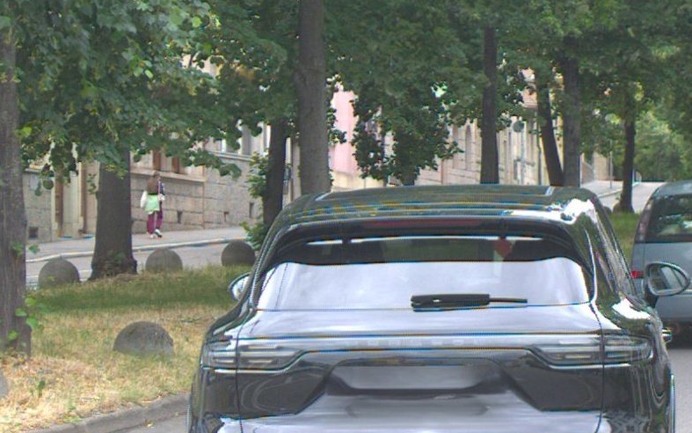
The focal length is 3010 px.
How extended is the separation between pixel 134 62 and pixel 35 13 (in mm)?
2156

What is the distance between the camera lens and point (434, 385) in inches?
436

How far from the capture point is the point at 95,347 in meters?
24.2

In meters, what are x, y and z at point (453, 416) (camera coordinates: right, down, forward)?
(0.39, 0.73, 11.15)

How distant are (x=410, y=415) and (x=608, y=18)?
84.5ft

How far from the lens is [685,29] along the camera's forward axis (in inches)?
1666

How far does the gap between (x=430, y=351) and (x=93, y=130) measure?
1306cm

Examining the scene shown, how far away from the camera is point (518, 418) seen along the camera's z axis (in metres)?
11.1

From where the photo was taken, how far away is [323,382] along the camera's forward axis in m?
11.1

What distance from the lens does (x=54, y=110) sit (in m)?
23.3

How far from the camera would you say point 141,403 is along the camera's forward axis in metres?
20.9

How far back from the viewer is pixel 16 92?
22.0m

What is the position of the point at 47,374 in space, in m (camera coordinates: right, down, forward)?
(-2.18, 1.14, 21.92)

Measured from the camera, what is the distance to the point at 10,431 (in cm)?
1866

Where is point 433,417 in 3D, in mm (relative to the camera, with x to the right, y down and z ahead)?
(324, 734, 11093)
